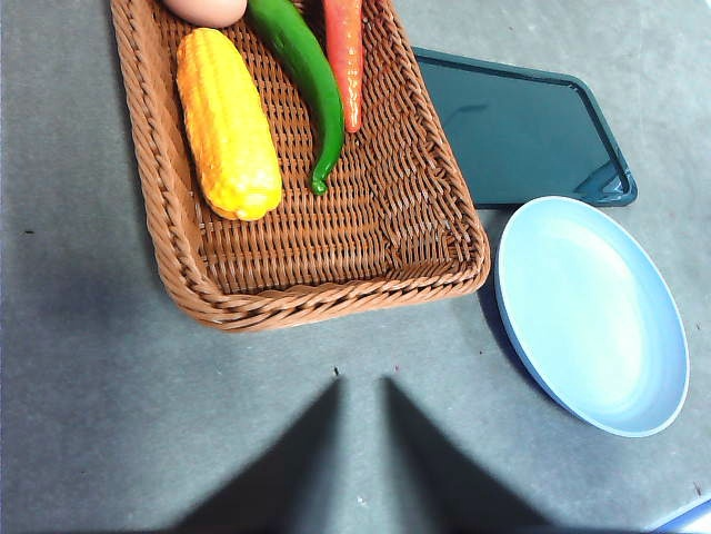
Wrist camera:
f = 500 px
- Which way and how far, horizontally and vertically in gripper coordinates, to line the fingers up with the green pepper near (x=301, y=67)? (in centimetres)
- Left 4.5 cm; up 7.8 cm
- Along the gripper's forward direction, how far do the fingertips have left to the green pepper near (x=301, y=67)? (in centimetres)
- 27.6 cm
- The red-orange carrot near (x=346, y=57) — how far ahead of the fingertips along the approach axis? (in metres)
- 0.288 m
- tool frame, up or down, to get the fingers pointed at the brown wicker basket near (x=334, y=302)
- Down
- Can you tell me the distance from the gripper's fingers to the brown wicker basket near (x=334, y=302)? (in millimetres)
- 141 mm
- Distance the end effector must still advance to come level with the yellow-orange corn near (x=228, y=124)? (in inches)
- 7.1 in
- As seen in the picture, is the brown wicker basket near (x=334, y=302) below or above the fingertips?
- Above
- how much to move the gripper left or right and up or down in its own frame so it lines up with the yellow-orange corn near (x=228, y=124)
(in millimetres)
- Left 75 mm; up 48 mm
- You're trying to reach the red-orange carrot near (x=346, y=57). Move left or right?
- Left
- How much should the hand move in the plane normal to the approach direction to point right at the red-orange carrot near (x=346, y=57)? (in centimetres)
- Left 1.4 cm; up 8.5 cm
